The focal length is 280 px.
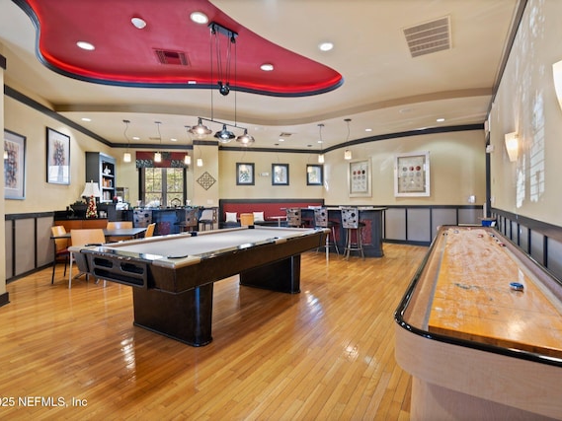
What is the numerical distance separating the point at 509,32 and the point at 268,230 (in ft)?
12.8

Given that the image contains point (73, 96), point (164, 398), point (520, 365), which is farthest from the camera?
point (73, 96)

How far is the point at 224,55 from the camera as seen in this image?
4.41m

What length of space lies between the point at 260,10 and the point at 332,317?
11.1 feet

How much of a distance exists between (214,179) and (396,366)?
26.0ft

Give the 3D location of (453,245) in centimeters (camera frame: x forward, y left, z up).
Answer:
(247, -155, -31)

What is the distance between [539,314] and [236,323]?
2572 millimetres

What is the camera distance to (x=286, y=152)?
33.8ft

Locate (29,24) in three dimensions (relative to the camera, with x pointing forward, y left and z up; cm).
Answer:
(338, 285, 212)

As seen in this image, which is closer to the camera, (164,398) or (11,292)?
(164,398)

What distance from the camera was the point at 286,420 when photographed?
1.66 metres

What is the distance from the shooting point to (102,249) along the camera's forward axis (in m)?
2.53

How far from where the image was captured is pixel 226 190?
993 centimetres

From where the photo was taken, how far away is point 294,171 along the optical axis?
10393 mm

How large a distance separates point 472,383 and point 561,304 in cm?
69

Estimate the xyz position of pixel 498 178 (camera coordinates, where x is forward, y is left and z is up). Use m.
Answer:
(4.31, -3.42, 0.50)

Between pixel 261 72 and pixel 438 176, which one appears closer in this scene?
pixel 261 72

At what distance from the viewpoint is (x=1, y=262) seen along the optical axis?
12.4ft

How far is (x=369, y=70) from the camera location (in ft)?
14.4

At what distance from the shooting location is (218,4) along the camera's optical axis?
2966 mm

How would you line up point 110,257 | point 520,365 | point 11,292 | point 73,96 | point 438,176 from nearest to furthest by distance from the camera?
point 520,365 → point 110,257 → point 11,292 → point 73,96 → point 438,176

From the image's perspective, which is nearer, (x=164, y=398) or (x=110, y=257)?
(x=164, y=398)

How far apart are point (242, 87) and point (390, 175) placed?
492 cm
